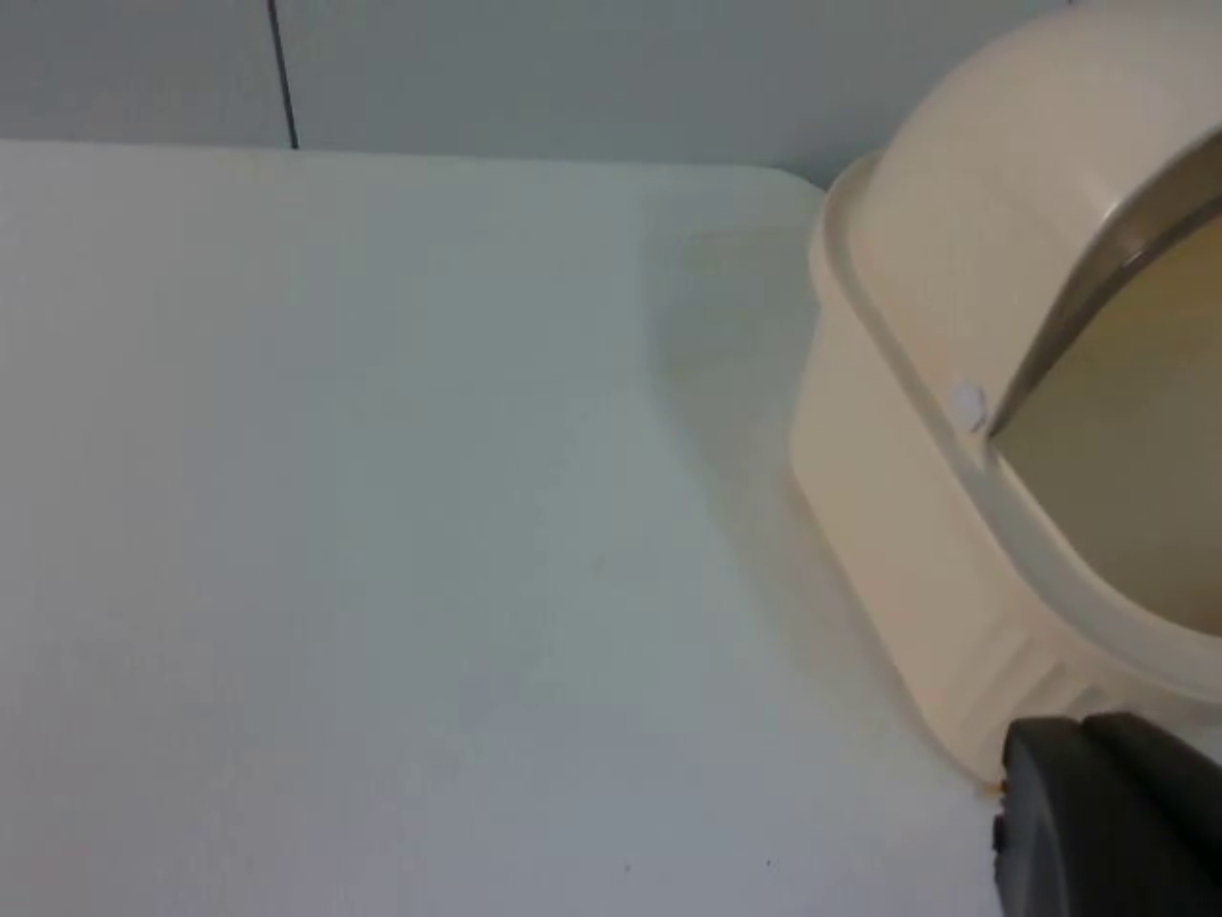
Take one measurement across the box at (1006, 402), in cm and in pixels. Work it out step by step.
True size ≈ 24.1 cm
Endpoints: (1006, 37), (1006, 730)
Apparent size = 730 - 37 = 693 px
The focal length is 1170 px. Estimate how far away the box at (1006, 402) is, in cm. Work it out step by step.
Depth = focal length * true size / apparent size = 1170 * 24.1 / 693 = 40.7 cm
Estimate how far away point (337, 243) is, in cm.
61.6
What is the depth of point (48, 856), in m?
0.421
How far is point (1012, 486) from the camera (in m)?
0.394
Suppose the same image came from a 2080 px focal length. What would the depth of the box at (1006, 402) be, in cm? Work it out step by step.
Depth = focal length * true size / apparent size = 2080 * 24.1 / 693 = 72.3 cm
